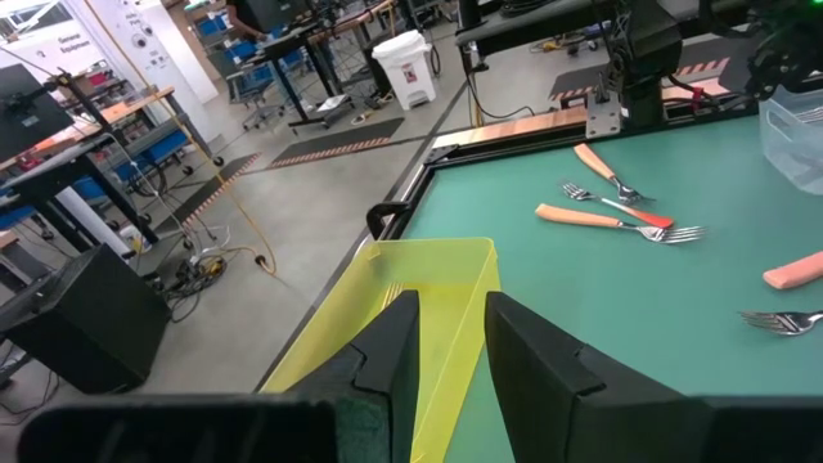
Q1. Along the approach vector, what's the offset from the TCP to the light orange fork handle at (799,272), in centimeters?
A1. Approximately 22.7 centimeters.

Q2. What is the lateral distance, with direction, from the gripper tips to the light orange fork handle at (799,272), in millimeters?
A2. Right 319 millimeters.

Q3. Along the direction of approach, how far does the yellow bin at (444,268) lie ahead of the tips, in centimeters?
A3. Approximately 37.1 centimeters.

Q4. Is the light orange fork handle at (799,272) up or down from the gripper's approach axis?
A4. Down.

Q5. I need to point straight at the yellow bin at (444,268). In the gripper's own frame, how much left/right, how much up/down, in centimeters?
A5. Right 2.4 centimeters, then down 15.7 centimeters.

